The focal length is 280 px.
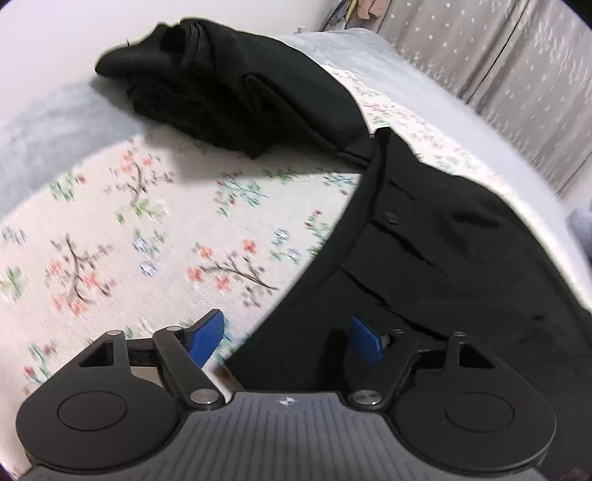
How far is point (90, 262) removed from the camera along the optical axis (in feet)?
0.43

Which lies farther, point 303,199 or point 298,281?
point 303,199

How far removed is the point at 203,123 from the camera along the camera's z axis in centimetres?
20.9

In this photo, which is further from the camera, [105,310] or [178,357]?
[105,310]

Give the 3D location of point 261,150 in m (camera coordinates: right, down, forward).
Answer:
(-0.023, -0.086, 0.223)

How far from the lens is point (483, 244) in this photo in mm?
256

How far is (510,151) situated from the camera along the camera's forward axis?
2.606 feet

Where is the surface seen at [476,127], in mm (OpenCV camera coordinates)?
(627, -411, 690)

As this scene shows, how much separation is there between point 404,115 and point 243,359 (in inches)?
18.87

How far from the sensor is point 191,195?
186 millimetres

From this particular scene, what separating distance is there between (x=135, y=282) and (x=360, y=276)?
145 mm

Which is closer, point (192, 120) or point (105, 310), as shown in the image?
point (105, 310)

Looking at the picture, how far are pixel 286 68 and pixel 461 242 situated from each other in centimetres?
23.5

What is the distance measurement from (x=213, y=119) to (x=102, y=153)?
97mm

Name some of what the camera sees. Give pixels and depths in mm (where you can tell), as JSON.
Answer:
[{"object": "bed", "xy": [111, 237], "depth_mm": 145}, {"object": "black pants", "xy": [444, 259], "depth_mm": 224}, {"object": "star-dotted curtain", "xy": [518, 74]}]

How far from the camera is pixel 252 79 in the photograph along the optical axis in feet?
0.47

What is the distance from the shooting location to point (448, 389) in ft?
0.18

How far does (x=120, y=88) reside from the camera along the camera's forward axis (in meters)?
0.22
